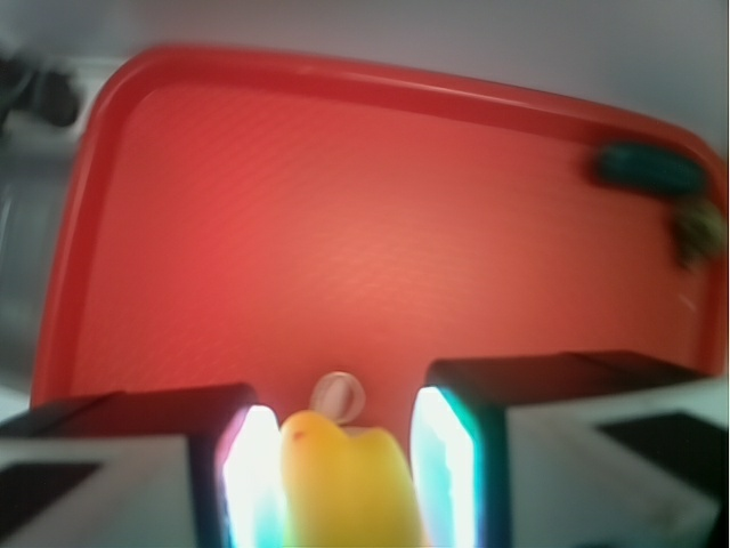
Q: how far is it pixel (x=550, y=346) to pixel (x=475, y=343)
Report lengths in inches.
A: 1.8
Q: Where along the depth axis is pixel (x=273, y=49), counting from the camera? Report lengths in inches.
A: 9.1
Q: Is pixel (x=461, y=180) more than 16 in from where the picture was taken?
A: nope
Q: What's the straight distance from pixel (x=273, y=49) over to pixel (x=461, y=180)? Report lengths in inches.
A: 5.7
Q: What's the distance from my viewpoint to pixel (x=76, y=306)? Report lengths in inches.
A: 9.4
